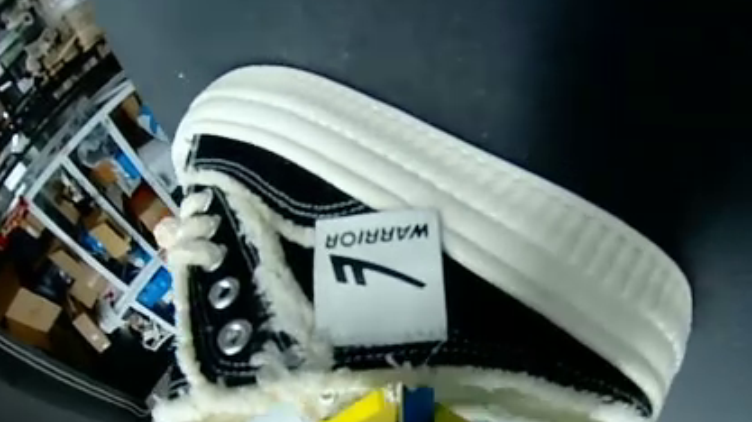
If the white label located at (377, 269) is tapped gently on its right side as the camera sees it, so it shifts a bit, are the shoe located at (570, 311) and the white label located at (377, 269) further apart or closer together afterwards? further apart
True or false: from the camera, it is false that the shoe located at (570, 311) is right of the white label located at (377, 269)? false
